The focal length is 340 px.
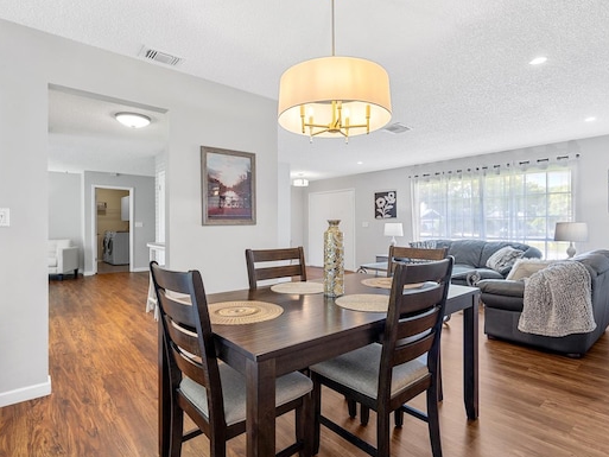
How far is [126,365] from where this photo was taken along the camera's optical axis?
2718 mm

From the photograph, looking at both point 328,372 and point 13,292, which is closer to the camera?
point 328,372

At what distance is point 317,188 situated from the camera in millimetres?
8948

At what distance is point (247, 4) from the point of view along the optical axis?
1.85 metres

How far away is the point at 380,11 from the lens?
1901mm

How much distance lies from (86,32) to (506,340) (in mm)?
4065

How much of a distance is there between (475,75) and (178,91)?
2373mm

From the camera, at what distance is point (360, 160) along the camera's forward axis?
6.19 meters

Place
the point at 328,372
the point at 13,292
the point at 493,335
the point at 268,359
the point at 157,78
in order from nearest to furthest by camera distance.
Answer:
the point at 268,359 < the point at 328,372 < the point at 13,292 < the point at 157,78 < the point at 493,335

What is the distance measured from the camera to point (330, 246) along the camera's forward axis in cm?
172

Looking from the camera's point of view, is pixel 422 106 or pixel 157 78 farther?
pixel 422 106

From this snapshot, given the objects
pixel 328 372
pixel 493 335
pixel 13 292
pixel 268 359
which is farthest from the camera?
pixel 493 335

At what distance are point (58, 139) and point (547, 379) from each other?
6114mm

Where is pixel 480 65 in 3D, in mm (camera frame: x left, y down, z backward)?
(-1324, -1225, -2546)

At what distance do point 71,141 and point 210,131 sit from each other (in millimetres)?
3255

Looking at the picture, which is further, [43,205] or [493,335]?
[493,335]

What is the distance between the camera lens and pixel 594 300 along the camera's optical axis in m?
2.80

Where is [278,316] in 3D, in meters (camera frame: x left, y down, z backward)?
(0.11, 0.37, -1.44)

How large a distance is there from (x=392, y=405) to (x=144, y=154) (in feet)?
18.8

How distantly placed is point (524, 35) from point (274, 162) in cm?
215

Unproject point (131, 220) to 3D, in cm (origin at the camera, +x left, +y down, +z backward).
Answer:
(389, -19, -777)

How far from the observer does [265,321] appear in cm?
137

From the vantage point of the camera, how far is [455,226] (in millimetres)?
6040
